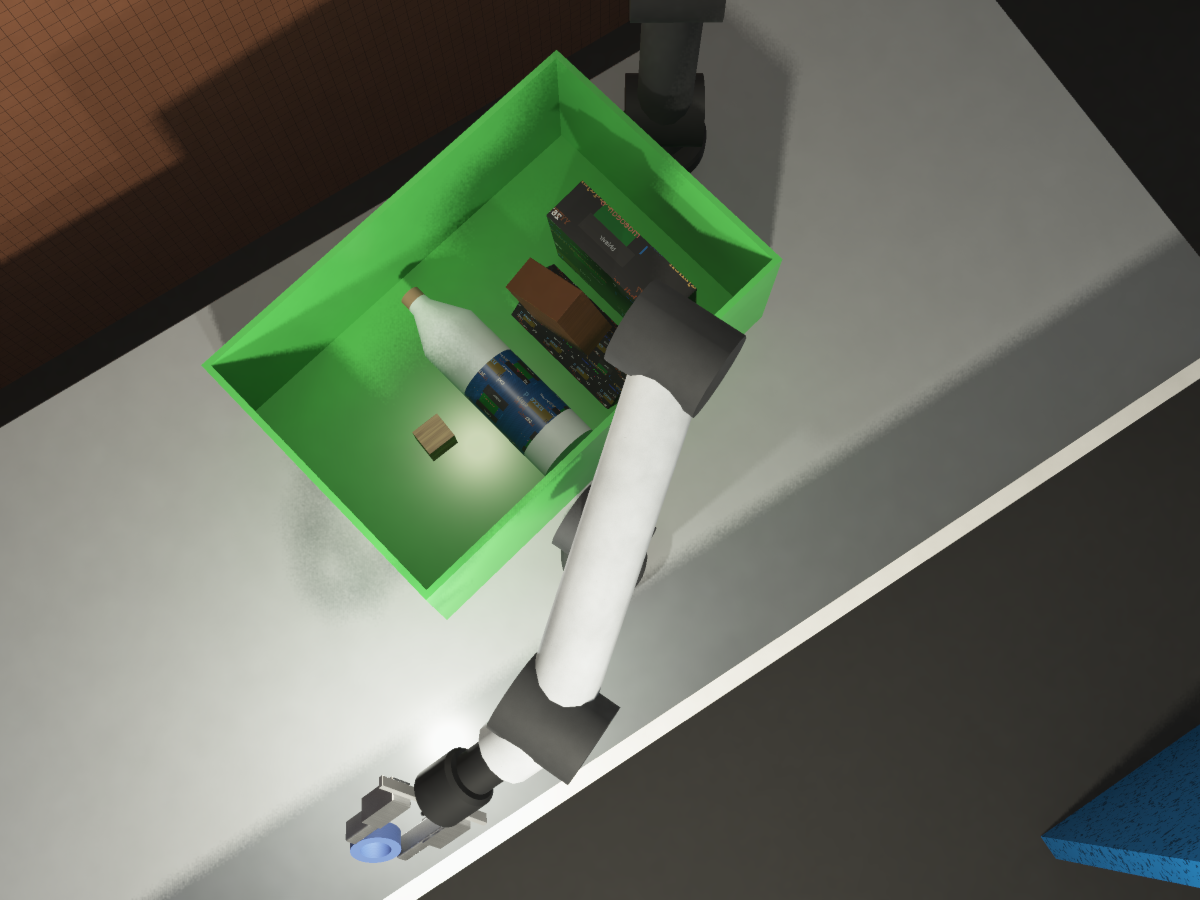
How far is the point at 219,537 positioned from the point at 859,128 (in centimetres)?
106.5

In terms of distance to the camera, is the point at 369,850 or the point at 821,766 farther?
the point at 821,766

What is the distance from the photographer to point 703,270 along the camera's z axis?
1897 mm

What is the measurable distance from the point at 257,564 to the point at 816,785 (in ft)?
3.570

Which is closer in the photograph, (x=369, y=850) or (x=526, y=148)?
(x=369, y=850)

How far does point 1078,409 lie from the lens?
1854 mm

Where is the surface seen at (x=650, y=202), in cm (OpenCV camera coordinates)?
(6.9, -34.0, 186.3)

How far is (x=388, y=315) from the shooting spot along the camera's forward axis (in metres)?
1.883

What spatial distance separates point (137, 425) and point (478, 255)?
0.522m

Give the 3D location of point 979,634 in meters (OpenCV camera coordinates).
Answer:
(0.677, 0.329, 2.417)

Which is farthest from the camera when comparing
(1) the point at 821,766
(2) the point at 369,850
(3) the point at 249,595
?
(1) the point at 821,766

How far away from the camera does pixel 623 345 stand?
1170 millimetres

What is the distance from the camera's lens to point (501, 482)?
1829mm

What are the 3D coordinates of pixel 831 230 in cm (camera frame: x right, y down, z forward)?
(32.7, -31.0, 191.4)

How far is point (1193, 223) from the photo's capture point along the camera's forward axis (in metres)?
2.594

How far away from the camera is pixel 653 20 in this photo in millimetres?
1531

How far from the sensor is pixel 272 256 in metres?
2.581

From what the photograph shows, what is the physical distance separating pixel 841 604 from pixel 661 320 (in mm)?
570

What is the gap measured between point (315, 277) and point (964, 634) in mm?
1358

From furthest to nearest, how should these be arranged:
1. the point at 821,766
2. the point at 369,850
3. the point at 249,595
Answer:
the point at 821,766 > the point at 249,595 > the point at 369,850

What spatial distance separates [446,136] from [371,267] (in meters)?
0.928

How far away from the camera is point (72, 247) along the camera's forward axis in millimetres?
2250
